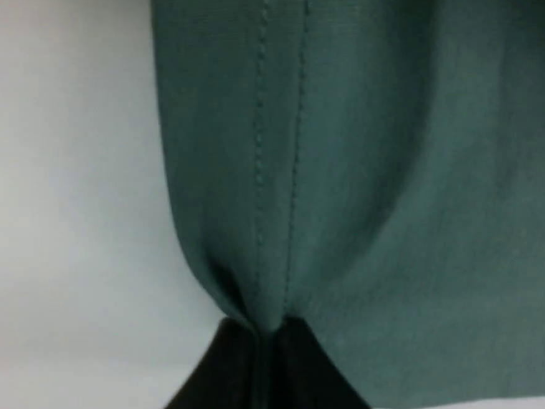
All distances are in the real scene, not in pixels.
The Euclidean distance from pixel (306, 376) to pixel (285, 373) measures 4 millimeters.
Out of pixel (132, 103) and pixel (325, 378), closest to the camera is pixel (325, 378).
In camera coordinates, pixel (319, 375) has a depth of 90 millimeters.
In this photo, of pixel (158, 270) and pixel (222, 383), the one closer to the camera is pixel (222, 383).
